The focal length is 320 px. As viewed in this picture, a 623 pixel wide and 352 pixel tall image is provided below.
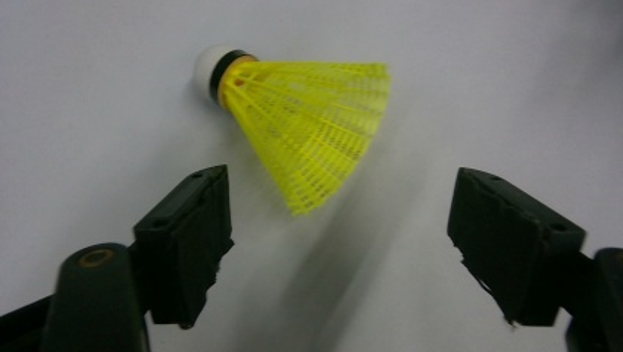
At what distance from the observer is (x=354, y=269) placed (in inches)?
5.59

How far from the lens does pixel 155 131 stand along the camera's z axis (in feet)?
0.490

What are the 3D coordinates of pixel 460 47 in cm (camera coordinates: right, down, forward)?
(7.9, -6.8, 16.8)

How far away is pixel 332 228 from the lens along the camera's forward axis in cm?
14.5

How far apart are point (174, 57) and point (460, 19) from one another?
0.497 ft

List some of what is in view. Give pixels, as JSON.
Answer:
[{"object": "shuttlecock", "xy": [309, 125]}]

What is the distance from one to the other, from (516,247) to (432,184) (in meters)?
0.081

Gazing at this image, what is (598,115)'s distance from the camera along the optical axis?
16.3 cm

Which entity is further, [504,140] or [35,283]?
[504,140]

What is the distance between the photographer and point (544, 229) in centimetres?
6.6

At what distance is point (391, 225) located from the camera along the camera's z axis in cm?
14.7

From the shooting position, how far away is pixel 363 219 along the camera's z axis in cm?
14.7

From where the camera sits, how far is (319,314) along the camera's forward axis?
0.137 meters

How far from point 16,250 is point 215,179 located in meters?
0.112

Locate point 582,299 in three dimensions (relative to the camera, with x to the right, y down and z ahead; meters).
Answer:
(0.054, 0.025, 0.064)

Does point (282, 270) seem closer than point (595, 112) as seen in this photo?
Yes

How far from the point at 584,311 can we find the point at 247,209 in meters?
0.117

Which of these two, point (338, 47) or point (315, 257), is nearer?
point (315, 257)
